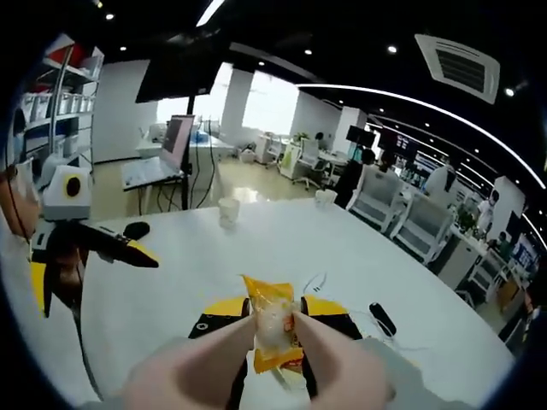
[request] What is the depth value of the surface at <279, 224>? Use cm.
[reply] About 70.2 centimeters from the camera.
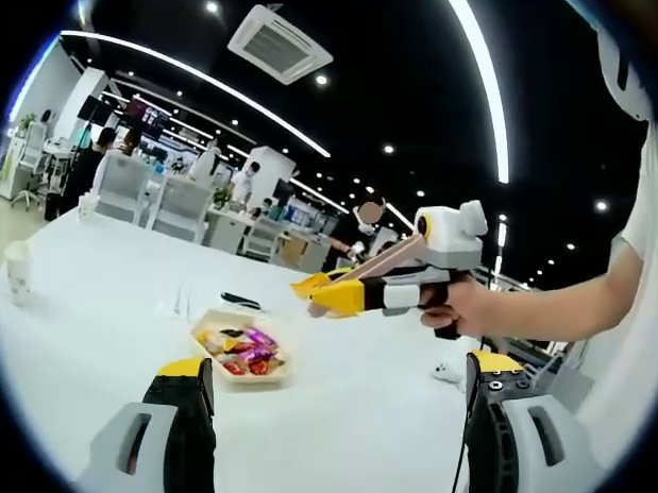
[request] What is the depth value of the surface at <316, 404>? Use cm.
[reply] About 31.9 centimeters from the camera.
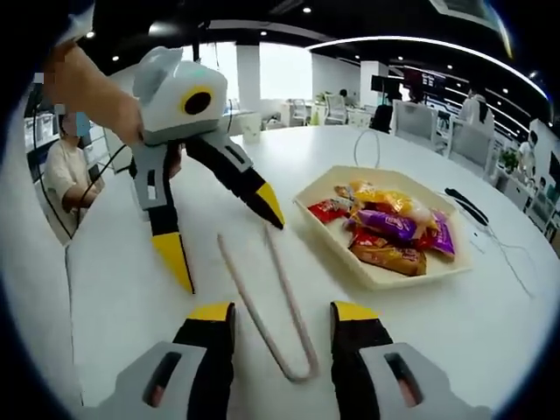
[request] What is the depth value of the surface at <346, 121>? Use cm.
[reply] About 295.4 centimeters from the camera.
